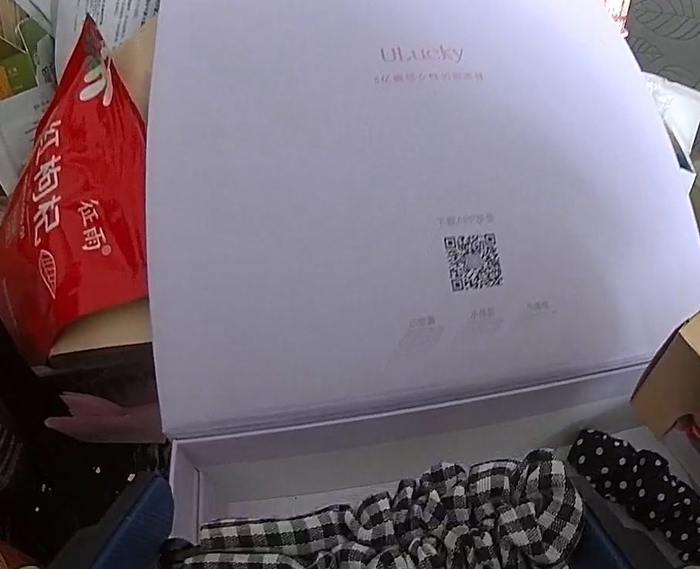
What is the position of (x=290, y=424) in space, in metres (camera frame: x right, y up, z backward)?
(-0.019, -0.045, -0.149)

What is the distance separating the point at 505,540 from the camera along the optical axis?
0.270ft

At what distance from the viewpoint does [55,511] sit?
0.595 ft

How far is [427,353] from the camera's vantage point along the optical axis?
15.3cm

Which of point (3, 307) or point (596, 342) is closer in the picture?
point (596, 342)

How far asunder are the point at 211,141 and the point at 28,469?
0.572 ft

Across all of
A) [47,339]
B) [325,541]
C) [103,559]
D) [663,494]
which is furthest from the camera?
[47,339]

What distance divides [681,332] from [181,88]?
188 millimetres

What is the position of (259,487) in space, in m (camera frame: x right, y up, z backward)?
(-0.036, -0.079, -0.173)

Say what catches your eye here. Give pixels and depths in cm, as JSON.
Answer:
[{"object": "raised lid", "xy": [398, 165], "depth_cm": 16.5}, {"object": "black-and-white checked scrunchie", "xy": [398, 549], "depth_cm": 8.7}, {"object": "red snack bag", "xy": [81, 203], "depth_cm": 16.7}, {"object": "black polka-dot scrunchie", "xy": [660, 506], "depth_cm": 14.2}]

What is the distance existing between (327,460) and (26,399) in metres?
0.14

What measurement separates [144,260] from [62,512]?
0.14 m

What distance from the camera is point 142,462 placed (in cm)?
20.2

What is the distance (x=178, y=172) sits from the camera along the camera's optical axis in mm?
163

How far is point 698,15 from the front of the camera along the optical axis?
393mm

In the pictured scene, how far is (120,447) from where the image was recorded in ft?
0.68

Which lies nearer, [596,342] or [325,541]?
[325,541]

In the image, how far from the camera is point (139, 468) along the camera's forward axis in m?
0.20
